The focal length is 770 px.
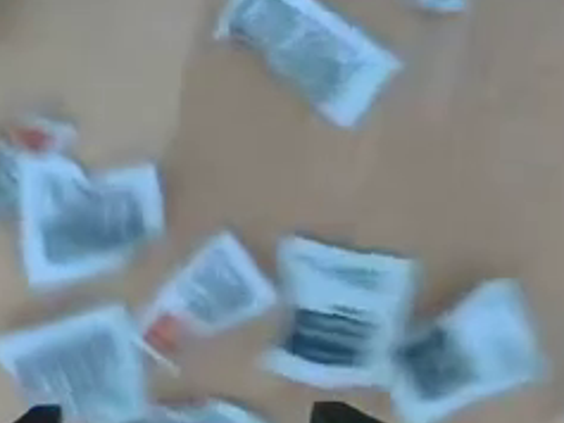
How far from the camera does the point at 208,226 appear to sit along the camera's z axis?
0.959ft

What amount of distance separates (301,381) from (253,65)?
12.3 cm

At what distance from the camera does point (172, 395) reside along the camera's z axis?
0.996 ft

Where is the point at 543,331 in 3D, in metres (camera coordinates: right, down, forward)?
(0.096, 0.046, 0.315)

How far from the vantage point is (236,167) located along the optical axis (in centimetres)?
29.0

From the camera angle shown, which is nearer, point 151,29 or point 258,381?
point 151,29

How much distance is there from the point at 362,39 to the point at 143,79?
7.7 cm

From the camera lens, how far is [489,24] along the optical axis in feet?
0.958

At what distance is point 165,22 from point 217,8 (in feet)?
0.062

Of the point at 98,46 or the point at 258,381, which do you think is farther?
the point at 258,381

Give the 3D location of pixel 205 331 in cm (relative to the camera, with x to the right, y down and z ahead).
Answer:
(-3.0, 4.7, 30.1)

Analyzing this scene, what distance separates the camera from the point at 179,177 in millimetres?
288

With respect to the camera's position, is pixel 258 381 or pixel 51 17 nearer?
pixel 51 17

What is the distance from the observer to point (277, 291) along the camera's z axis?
0.983 ft

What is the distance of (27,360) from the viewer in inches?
11.40

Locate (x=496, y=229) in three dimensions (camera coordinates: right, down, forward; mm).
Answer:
(76, 8, 305)

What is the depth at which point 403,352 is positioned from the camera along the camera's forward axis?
1.014 feet

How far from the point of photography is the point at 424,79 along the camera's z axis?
292mm

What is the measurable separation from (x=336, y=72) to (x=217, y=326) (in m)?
0.103

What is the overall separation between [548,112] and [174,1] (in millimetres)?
137
